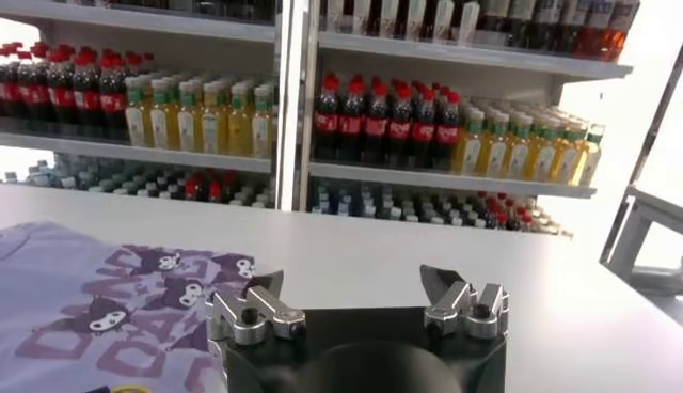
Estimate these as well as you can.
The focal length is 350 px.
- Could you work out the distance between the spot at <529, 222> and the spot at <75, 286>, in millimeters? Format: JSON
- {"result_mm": 1125}
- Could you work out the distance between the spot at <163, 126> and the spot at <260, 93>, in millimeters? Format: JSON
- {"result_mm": 296}
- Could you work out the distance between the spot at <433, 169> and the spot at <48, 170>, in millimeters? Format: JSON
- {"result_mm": 1271}
